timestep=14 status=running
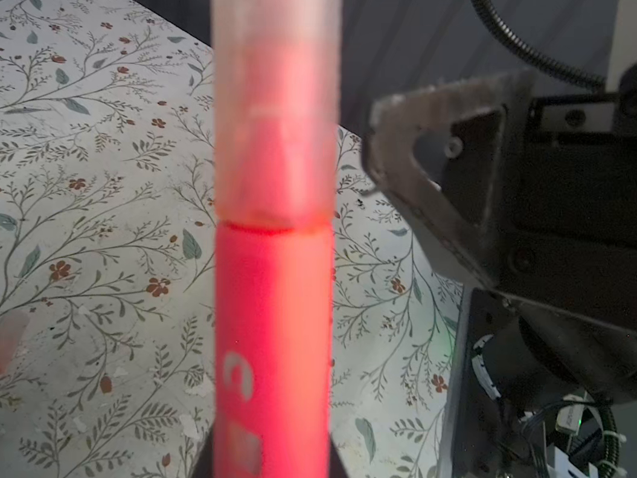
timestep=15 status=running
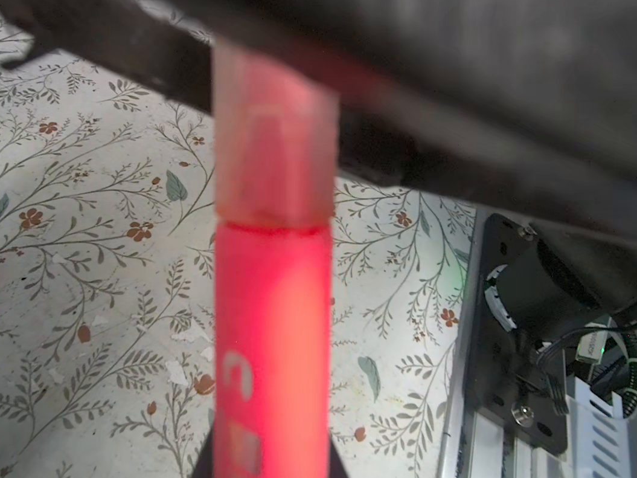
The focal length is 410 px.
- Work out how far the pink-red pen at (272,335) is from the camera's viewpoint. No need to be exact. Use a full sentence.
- Measured from the camera, the pink-red pen at (272,335) is 6 cm away.
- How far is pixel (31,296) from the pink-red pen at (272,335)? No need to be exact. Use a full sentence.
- The Euclidean distance from pixel (31,296) to the pink-red pen at (272,335) measures 25 cm.
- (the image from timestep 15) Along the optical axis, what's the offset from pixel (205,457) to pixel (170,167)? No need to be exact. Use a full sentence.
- The depth gap between pixel (205,457) and the farther pixel (170,167) is 25 cm.
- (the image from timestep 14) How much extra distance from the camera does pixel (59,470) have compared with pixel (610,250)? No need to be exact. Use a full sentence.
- The depth of pixel (59,470) exceeds that of pixel (610,250) by 11 cm.
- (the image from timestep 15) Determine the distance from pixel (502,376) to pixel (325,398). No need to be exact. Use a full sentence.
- The segment joining pixel (502,376) and pixel (325,398) has a length of 30 cm.
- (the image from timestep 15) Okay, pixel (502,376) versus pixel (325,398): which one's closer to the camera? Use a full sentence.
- From the camera's viewpoint, the closer of pixel (502,376) and pixel (325,398) is pixel (325,398).
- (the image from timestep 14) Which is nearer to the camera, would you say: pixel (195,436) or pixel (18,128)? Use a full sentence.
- Between pixel (195,436) and pixel (18,128), the one more in the foreground is pixel (195,436).
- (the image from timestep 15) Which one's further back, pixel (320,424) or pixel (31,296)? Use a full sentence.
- Measured from the camera, the farther of pixel (320,424) and pixel (31,296) is pixel (31,296).
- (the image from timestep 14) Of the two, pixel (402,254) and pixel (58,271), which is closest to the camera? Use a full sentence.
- When pixel (402,254) and pixel (58,271) are compared by distance to the camera, the closer is pixel (58,271).
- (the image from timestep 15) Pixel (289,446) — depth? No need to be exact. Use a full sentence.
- The estimated depth of pixel (289,446) from the camera is 6 cm.
